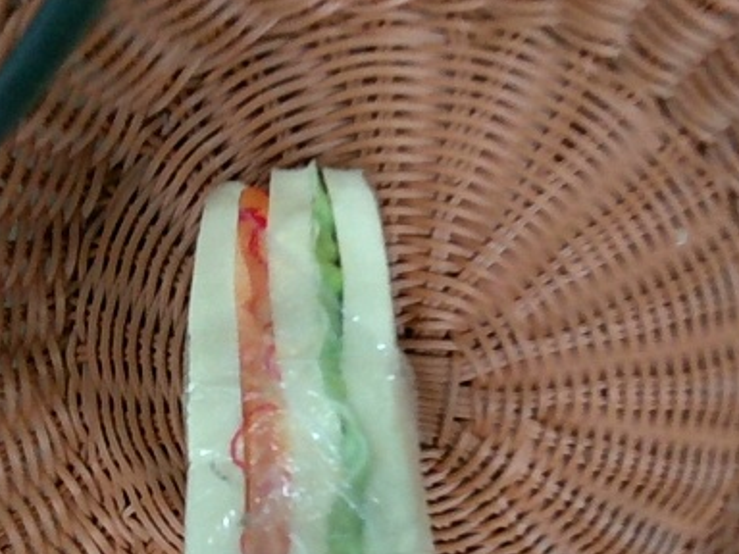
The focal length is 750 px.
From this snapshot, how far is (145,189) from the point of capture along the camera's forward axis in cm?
22.9

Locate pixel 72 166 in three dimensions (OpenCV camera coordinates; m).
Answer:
(-0.087, -0.032, 0.220)

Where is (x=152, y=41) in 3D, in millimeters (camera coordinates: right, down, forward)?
(-58, -63, 206)

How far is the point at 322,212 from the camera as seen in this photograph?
0.189 meters

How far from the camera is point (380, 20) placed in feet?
0.710

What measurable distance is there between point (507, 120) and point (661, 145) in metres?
0.044

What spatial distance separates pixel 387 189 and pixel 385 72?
33mm

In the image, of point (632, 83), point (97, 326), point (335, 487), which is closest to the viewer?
point (335, 487)

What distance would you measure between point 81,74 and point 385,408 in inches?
4.77

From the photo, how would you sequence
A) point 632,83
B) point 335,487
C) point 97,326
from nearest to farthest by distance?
point 335,487 → point 632,83 → point 97,326

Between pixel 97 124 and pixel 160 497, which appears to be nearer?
pixel 97 124

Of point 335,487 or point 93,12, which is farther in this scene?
point 93,12

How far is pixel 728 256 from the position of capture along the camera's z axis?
8.43 inches

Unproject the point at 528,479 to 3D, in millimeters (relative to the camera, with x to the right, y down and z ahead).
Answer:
(49, 62, 224)

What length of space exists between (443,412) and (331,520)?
0.084 meters

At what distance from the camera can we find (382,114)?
0.713 feet

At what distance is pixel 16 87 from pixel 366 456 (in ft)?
0.404

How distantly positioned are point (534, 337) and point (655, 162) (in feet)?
0.196

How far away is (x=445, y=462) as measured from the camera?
228 millimetres

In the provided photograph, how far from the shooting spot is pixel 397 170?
0.716 ft

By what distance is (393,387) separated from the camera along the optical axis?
0.561ft

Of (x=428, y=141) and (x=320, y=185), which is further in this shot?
(x=428, y=141)

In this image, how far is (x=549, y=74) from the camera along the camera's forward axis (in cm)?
21.2
